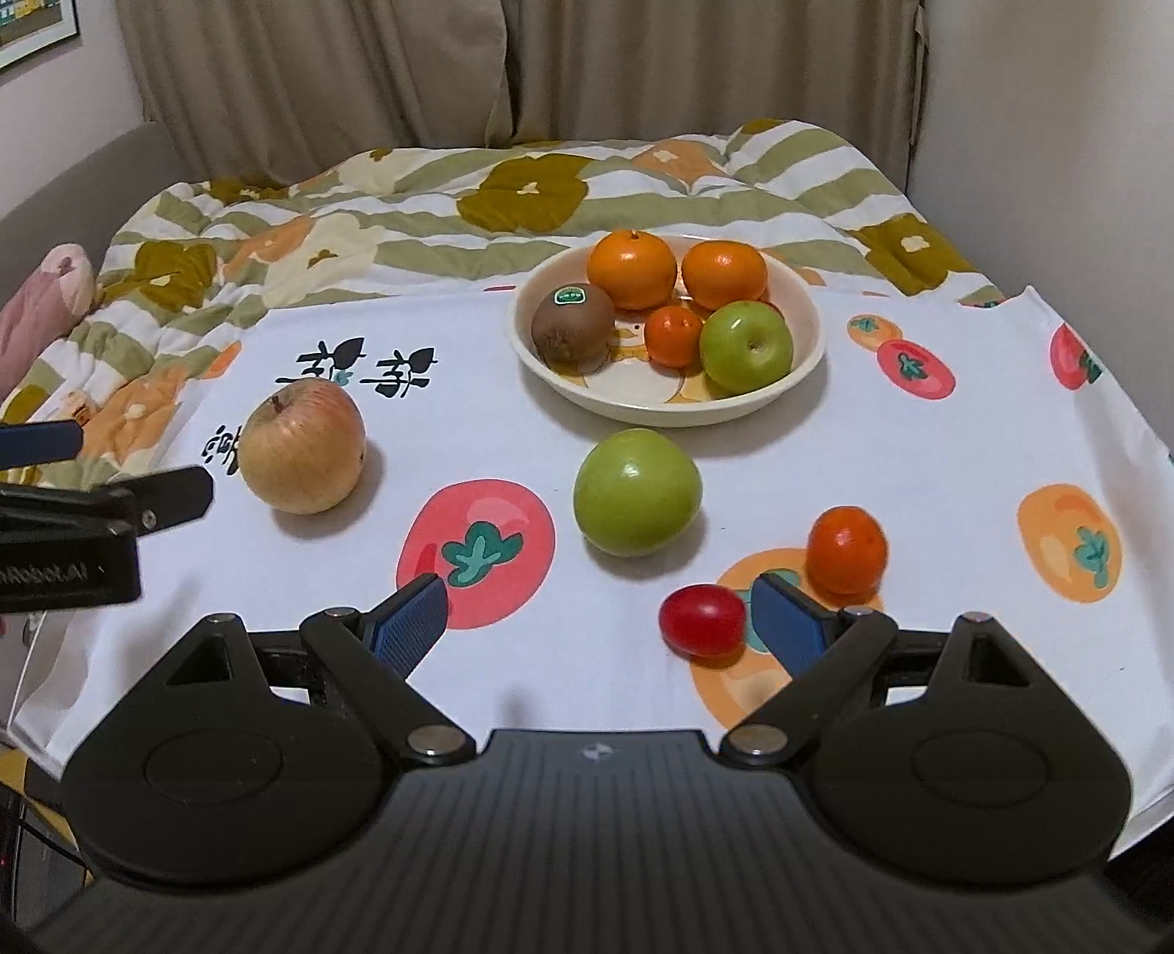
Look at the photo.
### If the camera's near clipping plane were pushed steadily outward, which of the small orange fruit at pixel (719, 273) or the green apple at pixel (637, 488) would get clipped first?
The green apple.

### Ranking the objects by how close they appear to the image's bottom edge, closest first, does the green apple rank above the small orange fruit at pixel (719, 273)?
Yes.

